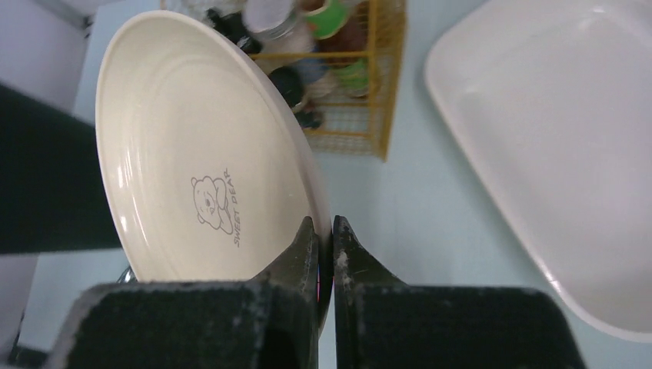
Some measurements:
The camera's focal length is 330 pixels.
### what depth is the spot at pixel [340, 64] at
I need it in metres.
0.351 m

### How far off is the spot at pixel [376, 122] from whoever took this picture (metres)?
0.459 m

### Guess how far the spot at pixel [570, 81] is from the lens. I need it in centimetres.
39.3 cm

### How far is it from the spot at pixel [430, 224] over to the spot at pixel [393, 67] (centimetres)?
20.5 cm

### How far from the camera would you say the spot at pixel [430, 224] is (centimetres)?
41.3 cm

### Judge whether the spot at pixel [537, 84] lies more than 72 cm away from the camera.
no

